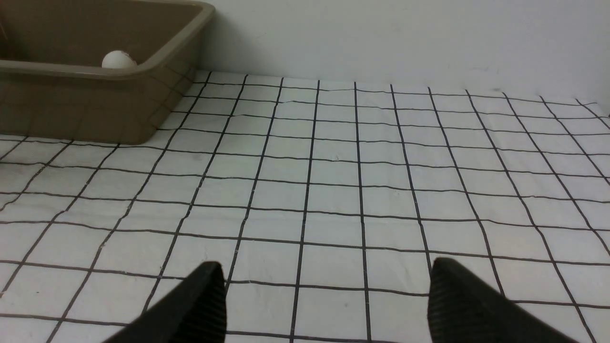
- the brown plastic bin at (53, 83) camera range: 37.7 centimeters
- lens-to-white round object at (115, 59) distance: 46.5 centimeters
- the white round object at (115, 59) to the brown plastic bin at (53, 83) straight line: 10.0 centimeters
